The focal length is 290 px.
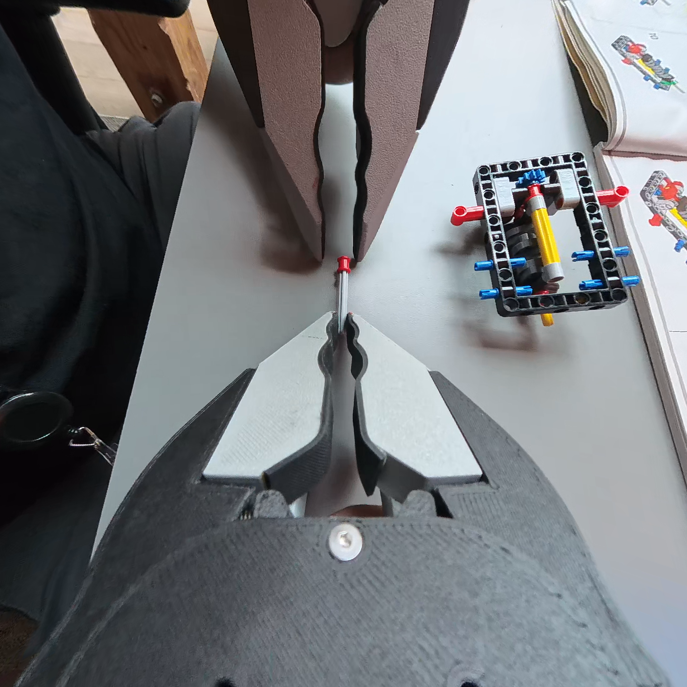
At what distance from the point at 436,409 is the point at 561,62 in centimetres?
31.6

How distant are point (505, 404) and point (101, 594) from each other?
0.164m

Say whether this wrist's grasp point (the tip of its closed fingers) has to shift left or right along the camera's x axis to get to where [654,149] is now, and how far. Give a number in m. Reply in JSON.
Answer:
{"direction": "right", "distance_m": 0.213}

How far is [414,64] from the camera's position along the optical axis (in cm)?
11.2

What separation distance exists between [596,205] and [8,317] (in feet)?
0.992

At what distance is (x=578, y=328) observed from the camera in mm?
168

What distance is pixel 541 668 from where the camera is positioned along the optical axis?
0.038 meters

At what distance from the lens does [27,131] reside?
15.2 centimetres

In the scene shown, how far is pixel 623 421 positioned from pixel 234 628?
7.94 inches

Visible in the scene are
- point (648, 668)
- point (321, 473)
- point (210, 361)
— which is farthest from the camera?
point (210, 361)

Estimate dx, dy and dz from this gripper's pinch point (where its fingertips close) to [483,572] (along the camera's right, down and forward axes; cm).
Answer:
(2.3, 5.1, -10.7)

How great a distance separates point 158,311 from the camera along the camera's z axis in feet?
0.493

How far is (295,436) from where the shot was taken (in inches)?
2.88

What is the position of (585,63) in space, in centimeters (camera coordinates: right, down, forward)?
(17.9, -20.7, 21.3)

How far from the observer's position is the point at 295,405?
82 millimetres

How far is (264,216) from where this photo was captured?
170 mm

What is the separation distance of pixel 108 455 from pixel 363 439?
0.644ft

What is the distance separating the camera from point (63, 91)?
312 millimetres

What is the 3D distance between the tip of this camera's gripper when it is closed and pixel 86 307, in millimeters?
154

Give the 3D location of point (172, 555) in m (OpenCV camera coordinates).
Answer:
(-0.028, 0.035, 0.048)

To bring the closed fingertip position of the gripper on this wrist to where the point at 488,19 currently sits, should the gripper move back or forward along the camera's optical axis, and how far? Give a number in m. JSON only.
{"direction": "forward", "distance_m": 0.079}

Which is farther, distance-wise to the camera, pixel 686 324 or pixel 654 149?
pixel 654 149

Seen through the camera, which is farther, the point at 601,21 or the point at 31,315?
the point at 601,21

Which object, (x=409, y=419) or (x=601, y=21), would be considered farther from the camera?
(x=601, y=21)

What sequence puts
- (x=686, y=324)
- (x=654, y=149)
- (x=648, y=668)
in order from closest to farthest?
1. (x=648, y=668)
2. (x=686, y=324)
3. (x=654, y=149)

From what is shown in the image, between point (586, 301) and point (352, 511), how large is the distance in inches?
5.91

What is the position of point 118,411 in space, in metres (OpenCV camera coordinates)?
(-0.167, 0.051, 0.214)
